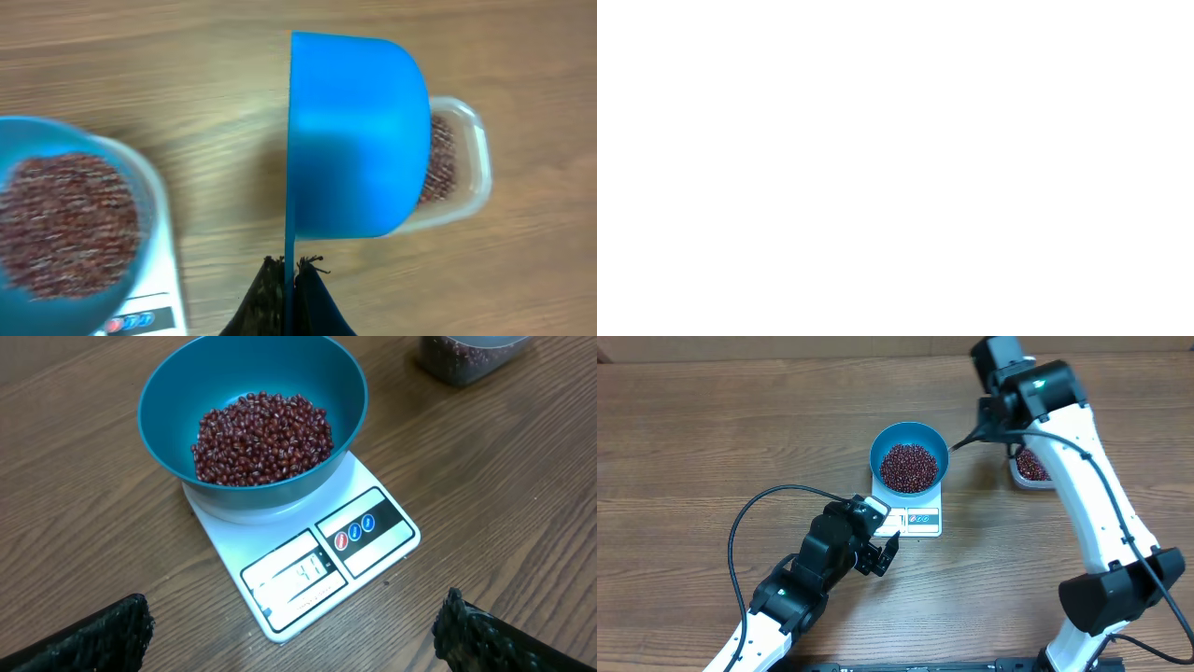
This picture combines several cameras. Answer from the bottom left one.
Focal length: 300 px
- Ignoring left-right and up-down, how far ahead of the fingers along the tool axis is the scale near <317, 560>? Measure in inches. Answer in a sentence.
- The along-axis distance from the fingertips to the scale near <317, 560> works out to 5.1 in.
- How far left or right should I steer the arm to line up with the scale near <317, 560>? Measure in inches. Answer in a sentence.
- The left/right gap between the gripper fingers and the scale near <317, 560> measures 0.6 in right.
